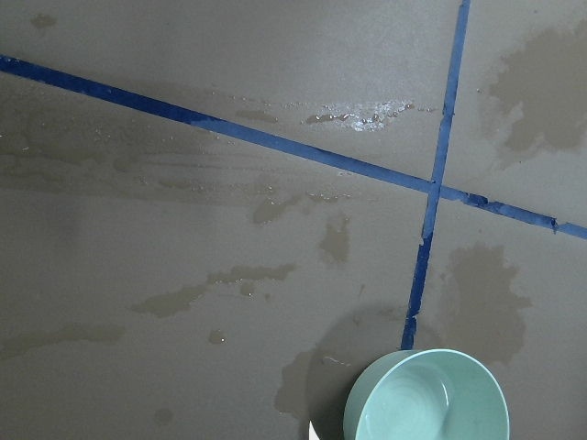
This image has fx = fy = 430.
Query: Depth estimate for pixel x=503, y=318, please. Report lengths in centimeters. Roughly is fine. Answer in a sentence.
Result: Measured from the camera, pixel x=503, y=318 is 35 cm away.
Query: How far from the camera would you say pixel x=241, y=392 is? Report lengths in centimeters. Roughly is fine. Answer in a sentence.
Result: Pixel x=241, y=392 has a depth from the camera of 29 cm.
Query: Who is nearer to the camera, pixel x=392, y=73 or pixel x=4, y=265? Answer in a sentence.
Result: Weighing pixel x=392, y=73 against pixel x=4, y=265 for camera distance, the nearer is pixel x=4, y=265.
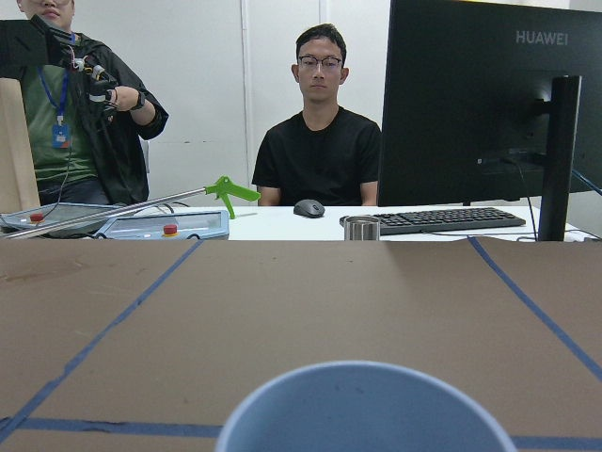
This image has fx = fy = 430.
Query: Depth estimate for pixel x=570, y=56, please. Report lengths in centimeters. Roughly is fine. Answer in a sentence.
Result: Measured from the camera, pixel x=570, y=56 is 72 cm away.
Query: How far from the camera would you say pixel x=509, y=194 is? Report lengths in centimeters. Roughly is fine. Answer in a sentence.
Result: Pixel x=509, y=194 has a depth from the camera of 77 cm.
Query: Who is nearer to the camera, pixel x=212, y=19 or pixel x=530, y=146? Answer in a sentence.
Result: Weighing pixel x=212, y=19 against pixel x=530, y=146 for camera distance, the nearer is pixel x=530, y=146.
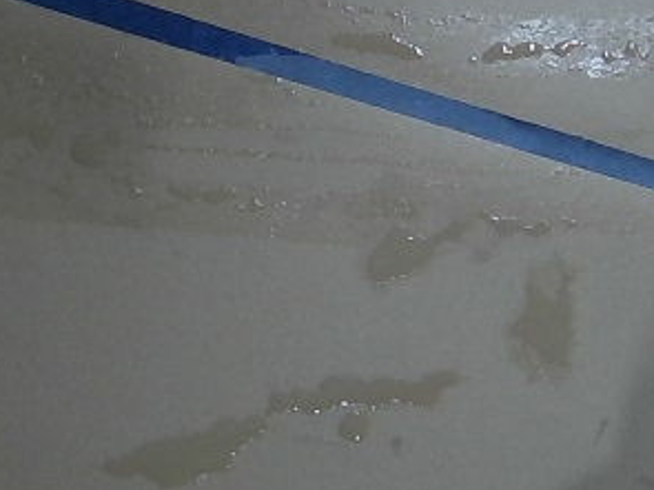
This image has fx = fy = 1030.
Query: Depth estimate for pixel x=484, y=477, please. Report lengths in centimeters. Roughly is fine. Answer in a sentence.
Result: Measured from the camera, pixel x=484, y=477 is 33 cm away.
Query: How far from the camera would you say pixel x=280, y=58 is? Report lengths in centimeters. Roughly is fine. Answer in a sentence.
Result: Pixel x=280, y=58 has a depth from the camera of 32 cm.
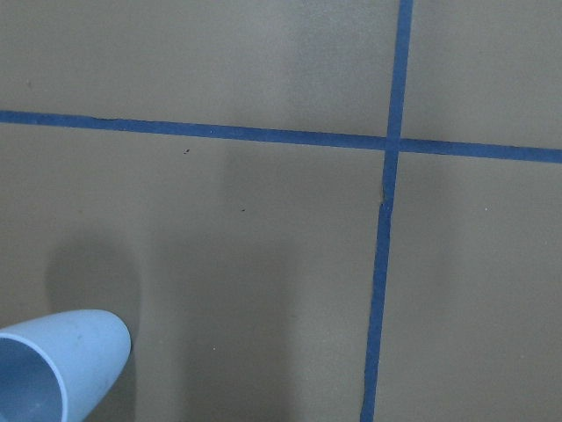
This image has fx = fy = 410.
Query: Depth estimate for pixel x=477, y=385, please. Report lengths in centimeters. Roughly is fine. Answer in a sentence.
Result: Measured from the camera, pixel x=477, y=385 is 30 cm away.
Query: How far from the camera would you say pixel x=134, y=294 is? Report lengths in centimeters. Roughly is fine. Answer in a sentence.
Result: Pixel x=134, y=294 has a depth from the camera of 32 cm.
